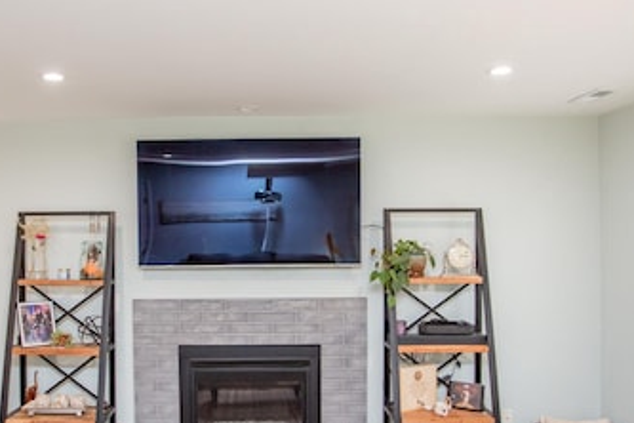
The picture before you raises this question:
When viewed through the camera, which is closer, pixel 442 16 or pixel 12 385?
pixel 442 16

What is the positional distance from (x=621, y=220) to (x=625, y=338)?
775 mm

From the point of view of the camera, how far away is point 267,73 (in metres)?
3.27

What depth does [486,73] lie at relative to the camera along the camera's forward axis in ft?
11.3

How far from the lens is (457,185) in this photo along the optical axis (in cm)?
448

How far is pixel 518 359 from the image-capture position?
14.7 feet

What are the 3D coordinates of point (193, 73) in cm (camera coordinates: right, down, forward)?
(-64, -70, 321)

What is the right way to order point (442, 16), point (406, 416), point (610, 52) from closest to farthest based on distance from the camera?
point (442, 16) < point (610, 52) < point (406, 416)

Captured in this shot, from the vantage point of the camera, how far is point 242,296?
4.27 metres

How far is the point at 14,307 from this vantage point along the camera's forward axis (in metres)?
3.85

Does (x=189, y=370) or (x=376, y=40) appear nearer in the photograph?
(x=376, y=40)

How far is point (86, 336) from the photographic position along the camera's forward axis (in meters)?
4.08

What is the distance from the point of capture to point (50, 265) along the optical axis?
13.7 ft

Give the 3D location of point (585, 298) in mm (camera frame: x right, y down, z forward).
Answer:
(1858, 622, 4563)

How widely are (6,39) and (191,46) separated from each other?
2.60 feet

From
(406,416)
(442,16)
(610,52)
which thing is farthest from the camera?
(406,416)

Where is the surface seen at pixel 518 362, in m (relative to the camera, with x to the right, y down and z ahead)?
(1.40, 1.07, 4.47)

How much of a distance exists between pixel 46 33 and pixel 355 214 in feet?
7.55

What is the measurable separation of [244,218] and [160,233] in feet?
1.89

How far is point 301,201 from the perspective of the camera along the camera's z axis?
421 cm

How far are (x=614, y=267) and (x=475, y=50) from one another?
85.7 inches

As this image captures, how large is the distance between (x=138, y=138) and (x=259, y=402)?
6.71 ft

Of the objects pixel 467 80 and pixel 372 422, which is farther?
pixel 372 422
